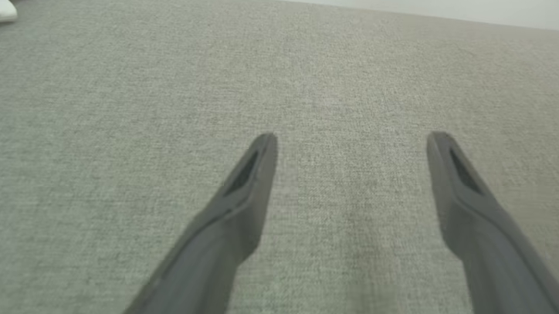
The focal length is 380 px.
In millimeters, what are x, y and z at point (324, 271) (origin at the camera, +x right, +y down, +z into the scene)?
(17, 42, 141)

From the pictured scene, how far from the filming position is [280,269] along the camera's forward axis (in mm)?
142

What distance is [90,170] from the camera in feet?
0.57

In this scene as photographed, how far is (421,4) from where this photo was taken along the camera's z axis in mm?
502

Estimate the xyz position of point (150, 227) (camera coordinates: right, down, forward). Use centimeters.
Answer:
(-4.8, 2.6, 15.4)

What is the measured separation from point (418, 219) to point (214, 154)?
96 millimetres

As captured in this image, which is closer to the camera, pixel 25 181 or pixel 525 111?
pixel 25 181

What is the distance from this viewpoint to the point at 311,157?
0.589ft

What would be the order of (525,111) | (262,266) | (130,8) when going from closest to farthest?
1. (262,266)
2. (525,111)
3. (130,8)

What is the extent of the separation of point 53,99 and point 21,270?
98 mm

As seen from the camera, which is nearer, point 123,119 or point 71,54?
point 123,119

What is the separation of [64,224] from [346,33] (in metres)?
0.22

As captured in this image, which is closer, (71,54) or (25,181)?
(25,181)

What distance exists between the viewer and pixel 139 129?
0.19m

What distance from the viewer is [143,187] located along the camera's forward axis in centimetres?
16.7

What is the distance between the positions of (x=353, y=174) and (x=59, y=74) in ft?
0.57

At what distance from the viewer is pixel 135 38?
262mm

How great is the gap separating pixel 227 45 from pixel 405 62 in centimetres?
12.4

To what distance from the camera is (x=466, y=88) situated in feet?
0.76

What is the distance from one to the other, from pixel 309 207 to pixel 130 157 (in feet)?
0.27

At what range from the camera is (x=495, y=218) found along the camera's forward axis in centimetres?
7.1

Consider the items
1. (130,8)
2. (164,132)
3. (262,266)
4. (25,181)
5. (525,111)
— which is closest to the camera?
(262,266)

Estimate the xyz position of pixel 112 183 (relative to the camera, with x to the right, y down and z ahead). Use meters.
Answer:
(-0.067, 0.010, 0.169)
